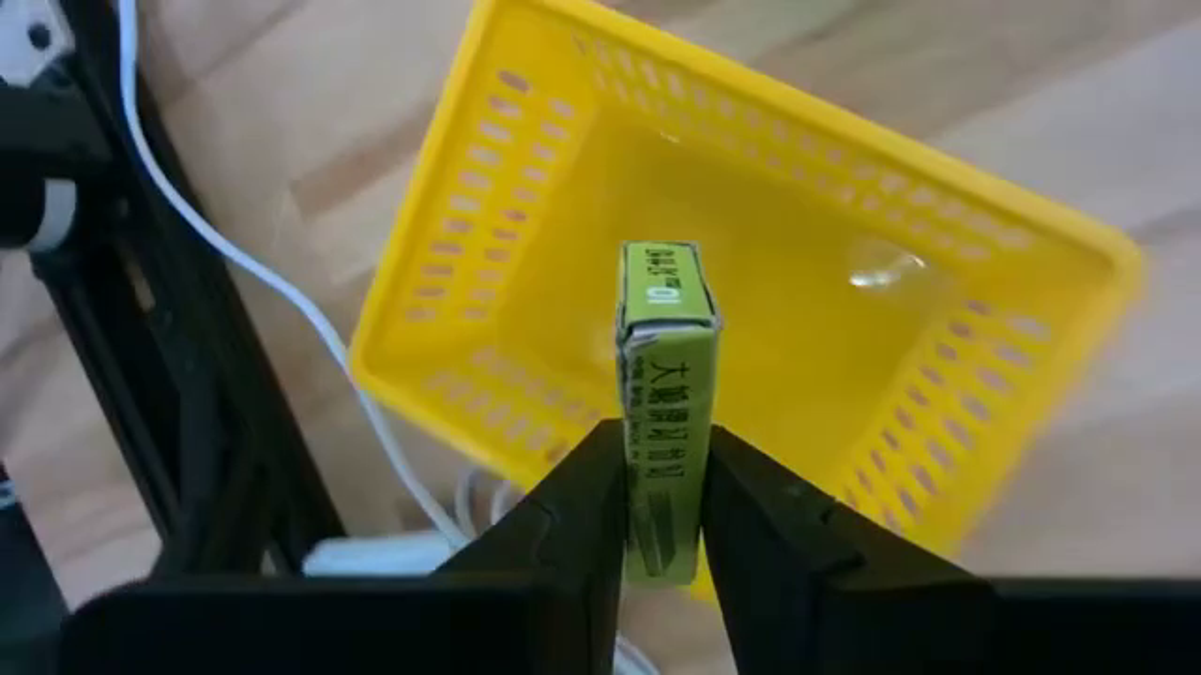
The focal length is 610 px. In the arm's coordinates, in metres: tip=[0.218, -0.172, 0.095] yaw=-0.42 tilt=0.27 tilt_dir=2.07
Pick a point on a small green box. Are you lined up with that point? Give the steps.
Small green box: pixel (667, 321)
Where the gripper would land: (662, 447)
Gap right in the picture: about 0.004 m
Gap up in the picture: about 0.027 m
Picture right, in the arm's axes = (cos(yaw), sin(yaw)) = (cos(-0.42), sin(-0.42)) = (0.913, -0.408)
Picture up, in the arm's axes = (-sin(yaw), cos(yaw)) = (0.408, 0.913)
Move = gap right * picture right + gap up * picture up = 0.004 * (0.913, -0.408) + 0.027 * (0.408, 0.913) = (0.015, 0.023) m
Target = tip + move = (0.218, -0.172) + (0.015, 0.023) = (0.233, -0.149) m
Distance to move = sqrt(0.015^2 + 0.023^2) = 0.027 m
Lined up (within 0.02 m)? 0.027 >= 0.02, so no
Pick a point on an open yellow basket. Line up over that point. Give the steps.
Open yellow basket: pixel (826, 394)
Where the gripper would land: (662, 447)
Gap right in the picture: about 0.039 m
Gap up in the picture: about -0.011 m (measured in the arm's xy plane; from this camera angle, the point appears above the landing spot)
Picture right, in the arm's axes = (cos(yaw), sin(yaw)) = (cos(-0.42), sin(-0.42)) = (0.913, -0.408)
Picture up, in the arm's axes = (-sin(yaw), cos(yaw)) = (0.408, 0.913)
Move = gap right * picture right + gap up * picture up = 0.039 * (0.913, -0.408) + (-0.011) * (0.408, 0.913) = (0.031, -0.026) m
Target = tip + move = (0.218, -0.172) + (0.031, -0.026) = (0.249, -0.198) m
Distance to move = sqrt(0.031^2 + (-0.026)^2) = 0.040 m
Already lined up (within 0.02 m)? 0.040 >= 0.02, so no
